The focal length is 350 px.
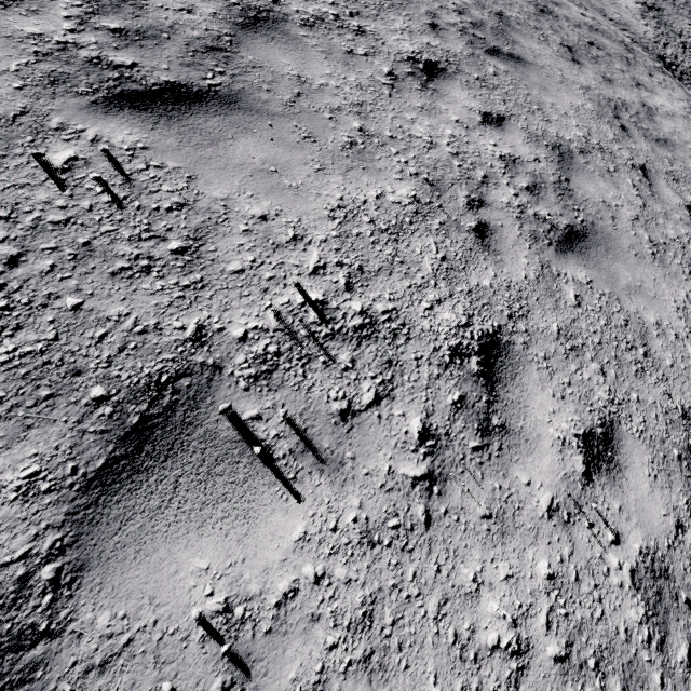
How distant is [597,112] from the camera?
20.5ft

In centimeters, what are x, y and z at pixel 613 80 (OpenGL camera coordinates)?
(611, 603, -786)

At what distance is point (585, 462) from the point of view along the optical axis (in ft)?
7.98

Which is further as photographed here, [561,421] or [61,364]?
[561,421]

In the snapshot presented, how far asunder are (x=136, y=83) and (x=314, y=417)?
278cm

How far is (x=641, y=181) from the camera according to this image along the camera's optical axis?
17.9 ft

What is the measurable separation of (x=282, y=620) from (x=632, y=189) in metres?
6.80

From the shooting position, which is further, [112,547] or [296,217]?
[296,217]

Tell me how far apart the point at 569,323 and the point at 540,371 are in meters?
0.76

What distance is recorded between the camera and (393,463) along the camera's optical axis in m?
1.96

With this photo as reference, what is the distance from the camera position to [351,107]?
340 cm

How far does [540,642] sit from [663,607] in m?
1.03

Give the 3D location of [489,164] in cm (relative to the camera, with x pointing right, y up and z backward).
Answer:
(162, 203, -387)

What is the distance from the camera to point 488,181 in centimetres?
369

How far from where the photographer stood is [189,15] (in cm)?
312

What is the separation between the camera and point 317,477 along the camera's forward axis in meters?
1.79

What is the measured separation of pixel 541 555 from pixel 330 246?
7.75ft

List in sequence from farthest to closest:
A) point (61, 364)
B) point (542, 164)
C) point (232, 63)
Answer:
point (542, 164) > point (232, 63) > point (61, 364)

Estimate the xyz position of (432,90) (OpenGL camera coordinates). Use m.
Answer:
(1.05, 3.09, -4.18)

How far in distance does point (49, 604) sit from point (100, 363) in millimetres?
972

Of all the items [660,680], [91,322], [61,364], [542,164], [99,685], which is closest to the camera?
[99,685]

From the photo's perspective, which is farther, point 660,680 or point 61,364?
point 660,680

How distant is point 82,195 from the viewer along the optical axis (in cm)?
203
